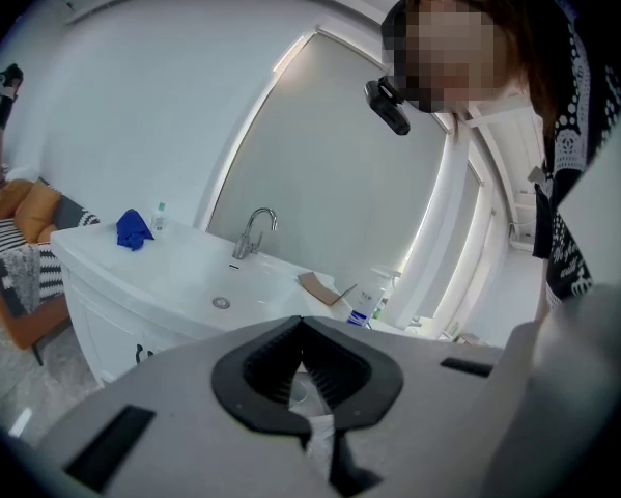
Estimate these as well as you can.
Input: Say how far pixel [436, 327] is from pixel [349, 137]. (in inches)
Output: 90.3
Input: Checking: how far is pixel [225, 215] from pixel [419, 276] in inches?
Output: 60.3
Input: If you measured from the camera, would pixel [419, 276] or pixel [349, 137] be closer?
Output: pixel [349, 137]
Input: How far is pixel [225, 215] from me, looking through this camera in inches?
Output: 32.2
Input: In this picture, how far from the camera is pixel [436, 327] in inches?
Output: 62.6
